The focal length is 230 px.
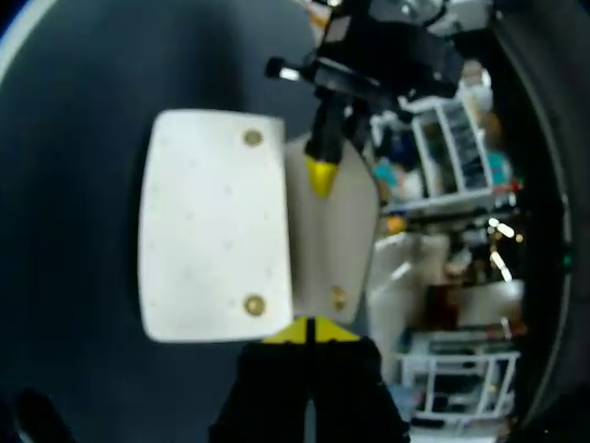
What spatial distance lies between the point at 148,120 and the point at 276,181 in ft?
0.550

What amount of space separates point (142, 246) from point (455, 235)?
416.0cm

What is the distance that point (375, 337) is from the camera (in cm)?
240.8

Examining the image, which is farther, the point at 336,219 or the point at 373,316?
the point at 373,316

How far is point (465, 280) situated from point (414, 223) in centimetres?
190.2

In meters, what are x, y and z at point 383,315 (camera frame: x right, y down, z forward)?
(1.116, 1.195, 2.636)

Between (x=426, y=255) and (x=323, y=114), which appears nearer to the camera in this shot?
(x=323, y=114)

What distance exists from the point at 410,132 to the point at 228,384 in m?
3.222

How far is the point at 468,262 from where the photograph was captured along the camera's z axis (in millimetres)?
3208

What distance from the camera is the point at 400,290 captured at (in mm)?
3262

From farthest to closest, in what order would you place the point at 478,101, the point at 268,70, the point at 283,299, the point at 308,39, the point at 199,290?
1. the point at 478,101
2. the point at 308,39
3. the point at 283,299
4. the point at 199,290
5. the point at 268,70

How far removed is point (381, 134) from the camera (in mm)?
2770

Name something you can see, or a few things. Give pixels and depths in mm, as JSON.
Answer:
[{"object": "white panel", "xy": [212, 242], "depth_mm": 181}]

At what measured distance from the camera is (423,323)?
11.815ft

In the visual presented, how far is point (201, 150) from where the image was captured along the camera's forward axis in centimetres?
18.9

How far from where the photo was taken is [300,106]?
1.427ft

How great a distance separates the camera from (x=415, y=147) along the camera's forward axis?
2511 mm

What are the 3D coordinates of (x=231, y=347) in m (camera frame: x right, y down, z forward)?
(-0.078, 0.151, 0.242)
